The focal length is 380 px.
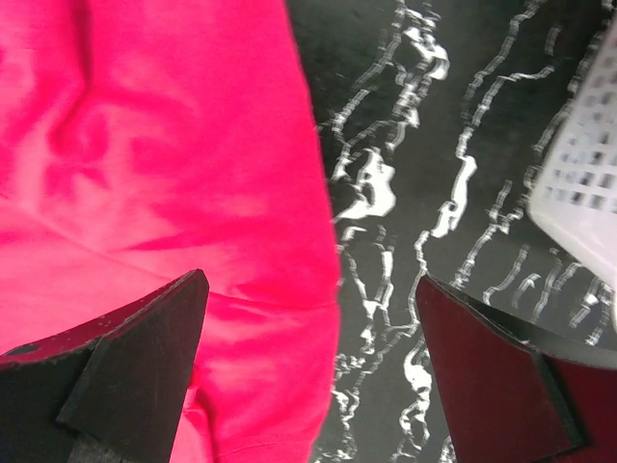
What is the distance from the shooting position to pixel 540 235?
0.253 metres

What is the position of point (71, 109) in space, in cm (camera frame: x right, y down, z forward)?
(-11.0, -5.8, 17.1)

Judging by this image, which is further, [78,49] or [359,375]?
[359,375]

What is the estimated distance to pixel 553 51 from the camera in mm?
218

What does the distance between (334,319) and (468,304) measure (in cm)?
12.0

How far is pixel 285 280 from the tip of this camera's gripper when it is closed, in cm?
6.6

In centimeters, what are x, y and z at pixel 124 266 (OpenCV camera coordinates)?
(-10.1, 1.7, 20.3)

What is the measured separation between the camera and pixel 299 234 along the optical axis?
21.3cm

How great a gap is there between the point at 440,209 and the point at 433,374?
0.122 metres

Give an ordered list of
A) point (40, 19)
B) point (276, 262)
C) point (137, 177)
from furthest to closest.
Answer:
point (276, 262), point (137, 177), point (40, 19)

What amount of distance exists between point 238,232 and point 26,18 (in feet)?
0.415

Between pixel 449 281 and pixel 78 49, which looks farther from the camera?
pixel 449 281

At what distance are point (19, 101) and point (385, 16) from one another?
0.176m

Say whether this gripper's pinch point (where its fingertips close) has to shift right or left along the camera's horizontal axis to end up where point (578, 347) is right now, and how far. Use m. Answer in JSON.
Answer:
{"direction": "right", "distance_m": 0.057}

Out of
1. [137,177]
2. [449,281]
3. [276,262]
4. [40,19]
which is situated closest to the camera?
[40,19]

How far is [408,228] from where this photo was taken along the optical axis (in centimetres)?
23.3

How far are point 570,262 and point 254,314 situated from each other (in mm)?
223

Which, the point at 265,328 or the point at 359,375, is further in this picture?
the point at 359,375

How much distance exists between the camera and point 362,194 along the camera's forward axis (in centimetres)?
22.1

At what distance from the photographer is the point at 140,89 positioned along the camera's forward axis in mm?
181

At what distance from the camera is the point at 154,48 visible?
0.582 ft

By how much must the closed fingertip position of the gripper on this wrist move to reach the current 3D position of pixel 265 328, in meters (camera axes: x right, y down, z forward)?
(-0.025, 0.034, 0.068)

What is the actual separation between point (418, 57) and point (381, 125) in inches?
1.62

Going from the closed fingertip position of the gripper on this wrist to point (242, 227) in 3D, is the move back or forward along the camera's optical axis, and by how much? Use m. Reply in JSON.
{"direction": "forward", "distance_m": 0.058}

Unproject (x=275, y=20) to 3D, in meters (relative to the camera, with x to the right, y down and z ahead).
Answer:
(-0.018, -0.105, 0.184)

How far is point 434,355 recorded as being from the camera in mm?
130

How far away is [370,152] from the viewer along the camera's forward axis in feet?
0.706
